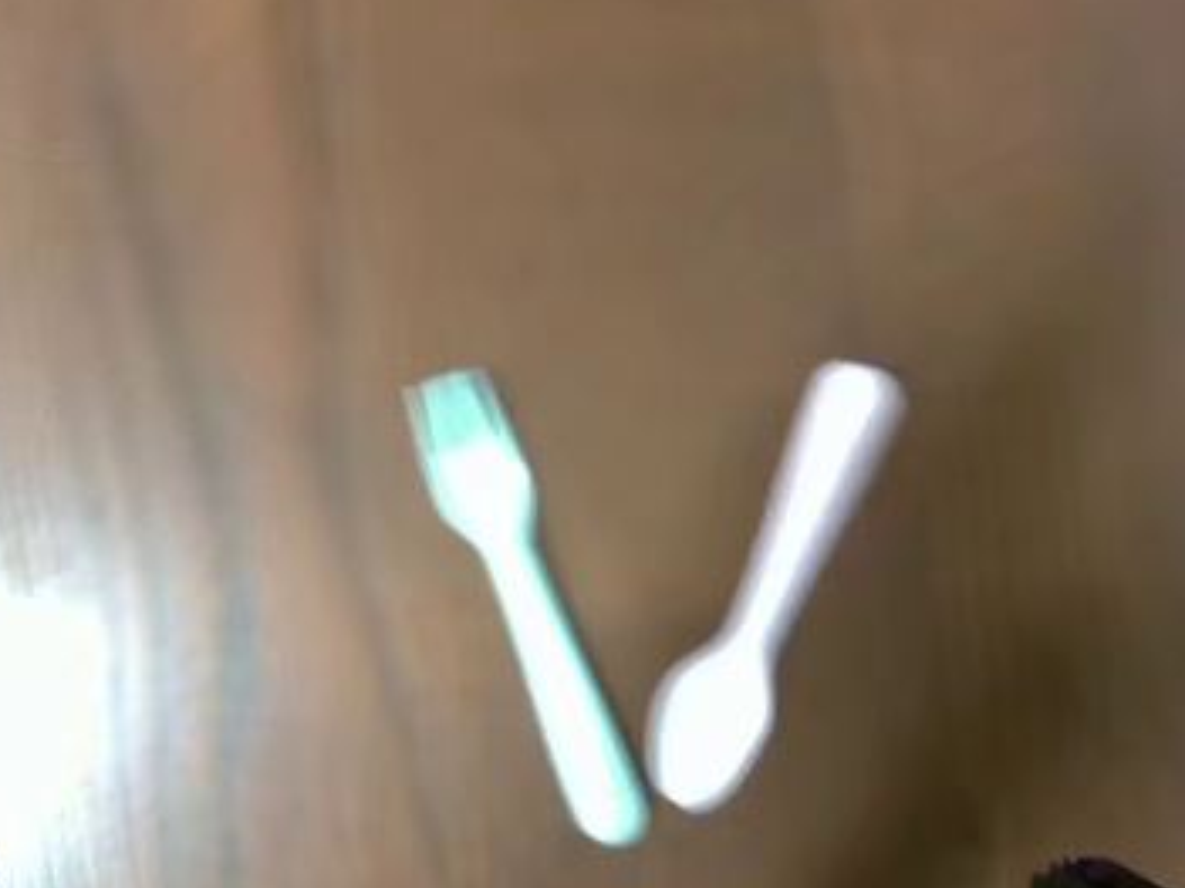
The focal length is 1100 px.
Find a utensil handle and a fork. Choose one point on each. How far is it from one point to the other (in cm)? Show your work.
Utensil handle: pixel (585, 751), depth: about 35.8 cm
Fork: pixel (481, 484), depth: about 36.4 cm
Difference in the image plane: about 9.4 cm
Depth difference = 36.4 - 35.8 = 0.6 cm
Straight-line distance = sqrt(difference in the image plane^2 + depth difference^2) = sqrt(9.4^2 + 0.6^2) = 9.4 cm
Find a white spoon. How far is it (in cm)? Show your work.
Location: (714, 693)
Edge pixels: (671, 797), (879, 372)
Size in the image = sqrt((879 - 671)^2 + (797 - 372)^2) = 473 px
Physical size: about 16.3 cm
Distance from the camera = focal length * physical size / size in the image = 1100 * 16.3 / 473 = 37.9 cm
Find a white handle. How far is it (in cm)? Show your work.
Location: (849, 406)
Edge pixels: (750, 641), (867, 368)
Size in the image = sqrt((867 - 750)^2 + (641 - 368)^2) = 297 px
Physical size: about 10.4 cm
Distance from the camera = focal length * physical size / size in the image = 1100 * 10.4 / 297 = 38.5 cm
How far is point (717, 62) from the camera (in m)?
0.381
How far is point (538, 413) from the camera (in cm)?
36.8
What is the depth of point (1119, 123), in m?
0.400
